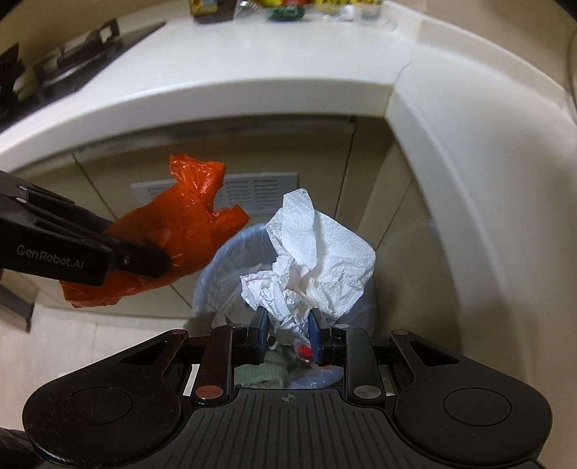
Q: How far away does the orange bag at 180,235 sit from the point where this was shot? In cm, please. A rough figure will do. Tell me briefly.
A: The orange bag at 180,235 sits 18cm from the camera.
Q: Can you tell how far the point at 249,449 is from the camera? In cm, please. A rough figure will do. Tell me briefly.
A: The depth of the point at 249,449 is 4cm.
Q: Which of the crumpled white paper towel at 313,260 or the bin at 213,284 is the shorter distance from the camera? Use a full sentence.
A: Of the bin at 213,284 and the crumpled white paper towel at 313,260, the one nearer the lens is the crumpled white paper towel.
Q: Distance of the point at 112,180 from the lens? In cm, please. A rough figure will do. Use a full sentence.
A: From where the picture was taken, the point at 112,180 is about 30cm away.
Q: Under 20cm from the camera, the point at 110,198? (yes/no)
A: no
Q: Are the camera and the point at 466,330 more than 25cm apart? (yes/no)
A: no
